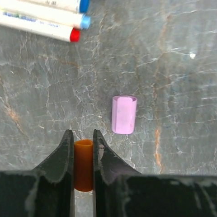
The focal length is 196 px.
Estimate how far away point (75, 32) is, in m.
0.173
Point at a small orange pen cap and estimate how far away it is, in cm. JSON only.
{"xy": [83, 163], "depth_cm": 10.8}
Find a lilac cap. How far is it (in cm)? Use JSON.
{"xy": [123, 114], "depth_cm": 19.1}
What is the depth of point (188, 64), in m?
0.178
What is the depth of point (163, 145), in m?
0.221
